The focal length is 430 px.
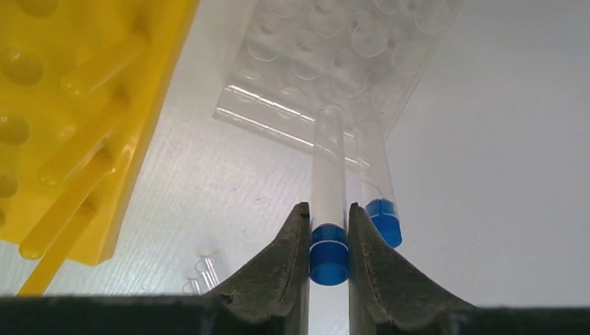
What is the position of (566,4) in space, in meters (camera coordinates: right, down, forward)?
(0.132, -0.079, 0.197)

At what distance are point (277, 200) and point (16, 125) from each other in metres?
0.130

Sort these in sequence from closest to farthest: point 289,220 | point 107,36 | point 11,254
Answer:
point 289,220 → point 107,36 → point 11,254

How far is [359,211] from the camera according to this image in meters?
0.130

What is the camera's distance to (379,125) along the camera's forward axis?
220mm

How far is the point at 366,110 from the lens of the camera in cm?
21.9

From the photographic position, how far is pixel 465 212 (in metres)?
0.254

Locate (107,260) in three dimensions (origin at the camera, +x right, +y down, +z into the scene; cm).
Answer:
(-10.7, 5.3, 25.8)

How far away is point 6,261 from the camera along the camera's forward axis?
0.264 m

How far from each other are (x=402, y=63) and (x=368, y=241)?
130 millimetres

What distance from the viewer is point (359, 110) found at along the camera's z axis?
0.219 meters

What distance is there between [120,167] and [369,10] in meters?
0.142

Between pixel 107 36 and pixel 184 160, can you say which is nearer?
pixel 107 36

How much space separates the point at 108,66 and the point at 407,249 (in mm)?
196

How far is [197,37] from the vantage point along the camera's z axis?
0.671 feet

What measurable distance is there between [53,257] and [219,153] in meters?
0.087

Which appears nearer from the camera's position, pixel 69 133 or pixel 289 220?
pixel 289 220

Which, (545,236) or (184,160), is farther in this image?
(545,236)

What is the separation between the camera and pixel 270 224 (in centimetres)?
25.5

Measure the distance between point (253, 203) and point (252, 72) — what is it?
76 millimetres

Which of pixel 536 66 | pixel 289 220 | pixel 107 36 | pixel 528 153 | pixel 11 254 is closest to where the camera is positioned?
pixel 289 220

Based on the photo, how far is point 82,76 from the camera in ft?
0.443

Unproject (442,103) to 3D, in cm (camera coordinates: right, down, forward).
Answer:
(7.8, -3.4, 22.1)
